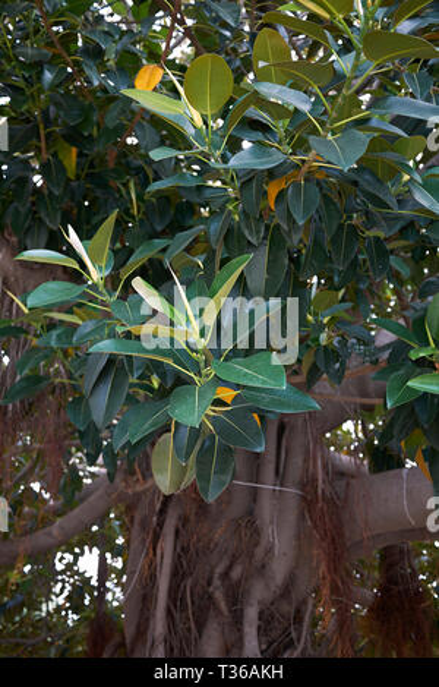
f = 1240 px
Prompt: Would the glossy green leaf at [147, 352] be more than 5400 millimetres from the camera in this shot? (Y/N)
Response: N

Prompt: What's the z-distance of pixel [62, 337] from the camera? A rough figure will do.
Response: Approx. 263 centimetres

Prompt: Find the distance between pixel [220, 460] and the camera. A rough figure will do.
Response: Approx. 234 centimetres

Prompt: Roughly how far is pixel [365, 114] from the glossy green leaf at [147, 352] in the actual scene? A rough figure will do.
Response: Approx. 57 centimetres

